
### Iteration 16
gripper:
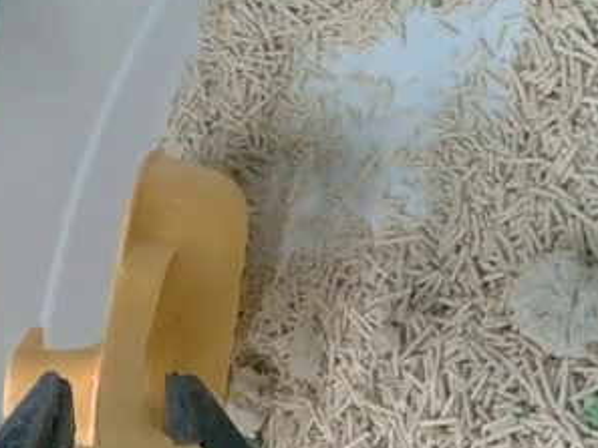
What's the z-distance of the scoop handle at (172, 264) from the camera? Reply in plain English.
The z-distance from the camera to the scoop handle at (172, 264) is 19.9 centimetres.
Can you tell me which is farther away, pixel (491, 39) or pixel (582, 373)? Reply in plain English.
Depth comparison of pixel (491, 39) and pixel (582, 373): the farther is pixel (491, 39).
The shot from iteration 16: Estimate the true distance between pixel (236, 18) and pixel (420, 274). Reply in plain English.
Measured point to point, pixel (236, 18) and pixel (420, 274) are 12.1 centimetres apart.
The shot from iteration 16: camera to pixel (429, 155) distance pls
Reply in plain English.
The distance between the camera and pixel (429, 155) comes out to 25.1 centimetres.

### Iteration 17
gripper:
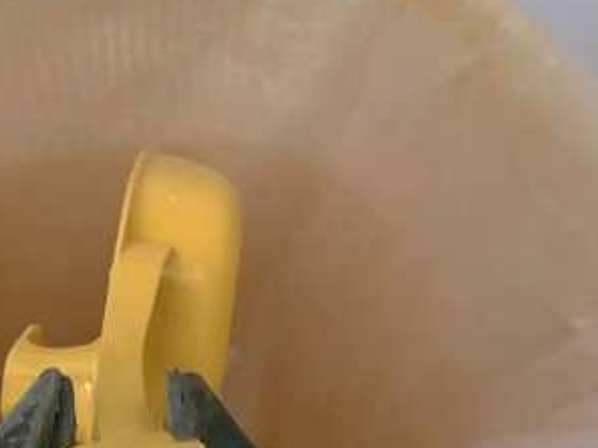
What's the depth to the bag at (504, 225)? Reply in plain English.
From the lens, the bag at (504, 225) is about 24.7 centimetres away.
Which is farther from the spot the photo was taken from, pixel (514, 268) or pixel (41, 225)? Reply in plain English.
Of pixel (514, 268) and pixel (41, 225), the more remote from the camera is pixel (41, 225).

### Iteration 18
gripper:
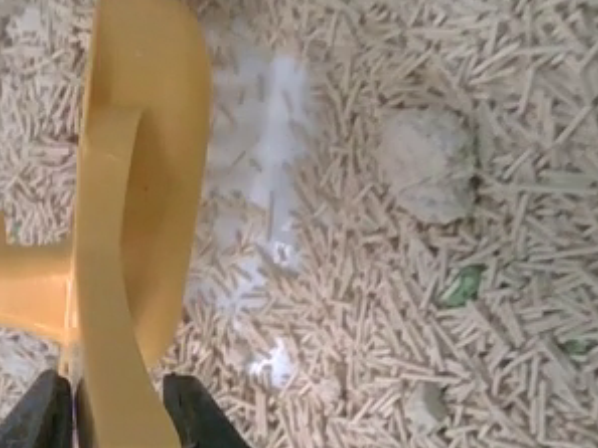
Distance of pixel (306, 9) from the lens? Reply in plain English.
Along the camera's viewing axis, pixel (306, 9) is 22.8 centimetres out.
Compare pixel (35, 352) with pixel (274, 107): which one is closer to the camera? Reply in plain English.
Checking pixel (35, 352) against pixel (274, 107), the one with less depth is pixel (274, 107).

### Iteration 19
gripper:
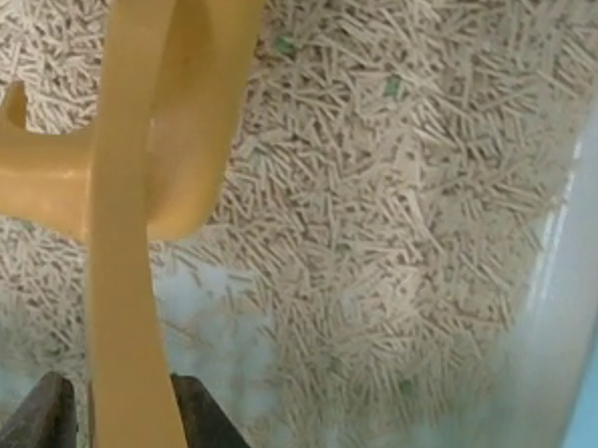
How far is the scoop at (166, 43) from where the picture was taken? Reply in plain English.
The distance between the camera and the scoop at (166, 43) comes out to 16.4 centimetres.
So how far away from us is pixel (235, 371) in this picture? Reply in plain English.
The camera sees pixel (235, 371) at a depth of 30.3 centimetres.

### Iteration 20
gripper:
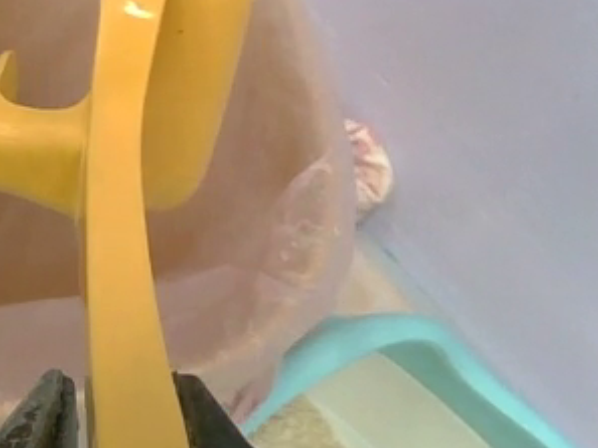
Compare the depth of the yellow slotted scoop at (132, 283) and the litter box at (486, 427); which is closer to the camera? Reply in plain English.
Between the yellow slotted scoop at (132, 283) and the litter box at (486, 427), the lens is nearest to the yellow slotted scoop.
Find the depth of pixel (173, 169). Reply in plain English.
Seen from the camera, pixel (173, 169) lies at a depth of 17.4 centimetres.
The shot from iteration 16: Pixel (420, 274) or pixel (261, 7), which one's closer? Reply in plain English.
Comparing how far pixel (261, 7) and pixel (420, 274) are from the camera, the nearer is pixel (420, 274).
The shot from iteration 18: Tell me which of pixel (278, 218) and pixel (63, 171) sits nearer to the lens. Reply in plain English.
Comparing pixel (278, 218) with pixel (63, 171), the nearer to the camera is pixel (278, 218).
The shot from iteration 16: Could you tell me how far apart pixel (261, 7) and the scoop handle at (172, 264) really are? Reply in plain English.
The vector from pixel (261, 7) to the scoop handle at (172, 264) has a length of 13.5 centimetres.
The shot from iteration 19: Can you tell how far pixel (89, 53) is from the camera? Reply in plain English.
Looking through the camera, pixel (89, 53) is about 26.2 centimetres away.
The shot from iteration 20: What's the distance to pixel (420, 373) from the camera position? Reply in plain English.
Pixel (420, 373) sits 49.0 centimetres from the camera.
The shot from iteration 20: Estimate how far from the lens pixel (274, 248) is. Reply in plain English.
In camera coordinates, pixel (274, 248) has a depth of 27.3 centimetres.
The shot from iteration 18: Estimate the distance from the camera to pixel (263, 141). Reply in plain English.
The distance from the camera to pixel (263, 141) is 23.8 centimetres.
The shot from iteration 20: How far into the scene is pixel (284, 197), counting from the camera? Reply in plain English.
Along the camera's viewing axis, pixel (284, 197) is 28.6 centimetres out.
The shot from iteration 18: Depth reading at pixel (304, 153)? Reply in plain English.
The picture puts pixel (304, 153) at a depth of 23.0 centimetres.
